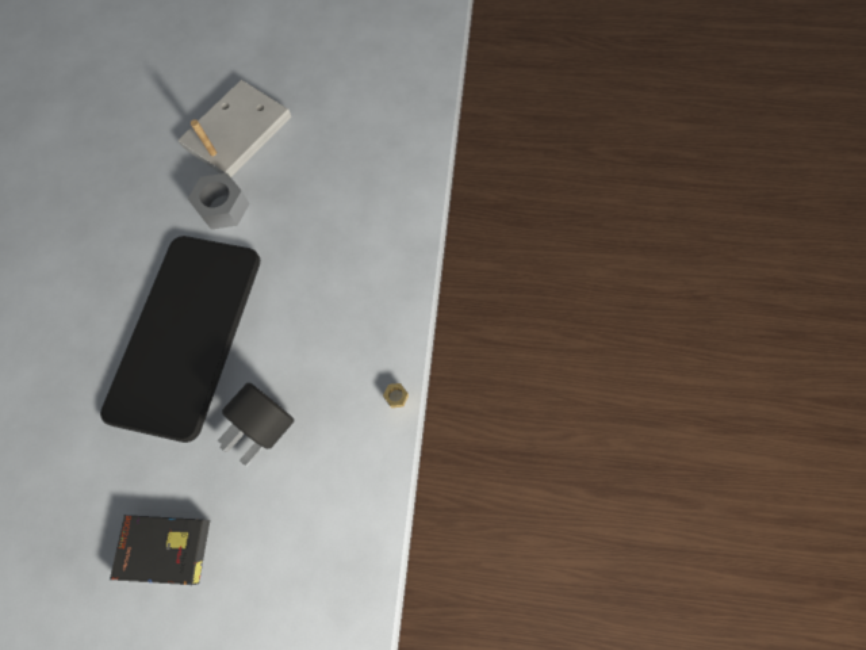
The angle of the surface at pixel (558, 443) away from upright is 90°.
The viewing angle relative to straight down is 20°.
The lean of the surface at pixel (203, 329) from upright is 90°.
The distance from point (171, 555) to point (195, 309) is 17.8 cm.
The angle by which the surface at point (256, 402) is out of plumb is 89°.
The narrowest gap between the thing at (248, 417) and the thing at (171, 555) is 4.3 cm.
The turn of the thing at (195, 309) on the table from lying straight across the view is 77°.
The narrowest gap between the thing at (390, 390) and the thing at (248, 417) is 6.5 cm.
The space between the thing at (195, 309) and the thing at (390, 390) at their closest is 12.5 cm.
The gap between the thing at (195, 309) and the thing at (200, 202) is 1.2 cm.
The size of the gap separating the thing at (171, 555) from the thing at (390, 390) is 14.6 cm.
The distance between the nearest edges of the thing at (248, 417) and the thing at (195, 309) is 2.0 cm.
